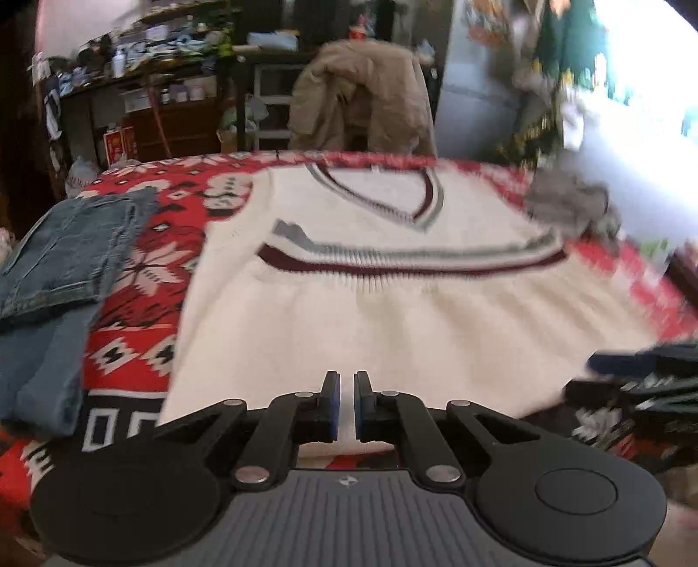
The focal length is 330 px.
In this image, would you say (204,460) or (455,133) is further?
(455,133)

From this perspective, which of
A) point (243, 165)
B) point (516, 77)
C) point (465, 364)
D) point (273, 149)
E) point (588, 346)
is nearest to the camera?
point (465, 364)

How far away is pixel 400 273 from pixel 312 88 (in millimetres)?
998

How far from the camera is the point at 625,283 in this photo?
1.086 feet

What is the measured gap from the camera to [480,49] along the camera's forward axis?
1.171 m

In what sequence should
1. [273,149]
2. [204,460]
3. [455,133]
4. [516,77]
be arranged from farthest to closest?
[273,149], [455,133], [516,77], [204,460]

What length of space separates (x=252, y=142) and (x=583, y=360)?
1.841 metres

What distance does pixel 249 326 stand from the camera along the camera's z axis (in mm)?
202

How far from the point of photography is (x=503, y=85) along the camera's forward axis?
131.2cm

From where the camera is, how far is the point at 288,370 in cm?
18.4

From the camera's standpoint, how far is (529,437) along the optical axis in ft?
0.231

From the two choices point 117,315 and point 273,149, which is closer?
point 117,315

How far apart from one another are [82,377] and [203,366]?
0.093 m

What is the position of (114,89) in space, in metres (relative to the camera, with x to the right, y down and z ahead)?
(-1.330, -1.217, 1.163)

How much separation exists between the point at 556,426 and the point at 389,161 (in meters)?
0.508

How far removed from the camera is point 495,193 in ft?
1.513

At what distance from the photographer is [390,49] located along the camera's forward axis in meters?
0.841

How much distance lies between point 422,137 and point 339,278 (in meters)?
1.069

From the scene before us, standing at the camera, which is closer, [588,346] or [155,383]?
[155,383]

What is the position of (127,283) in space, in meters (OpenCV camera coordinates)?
(-0.194, -0.018, 0.235)

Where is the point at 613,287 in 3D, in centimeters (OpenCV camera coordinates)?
(31.1, -2.0, 28.9)

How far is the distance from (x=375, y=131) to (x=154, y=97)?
1.231 metres

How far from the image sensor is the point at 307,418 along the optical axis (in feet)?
0.311
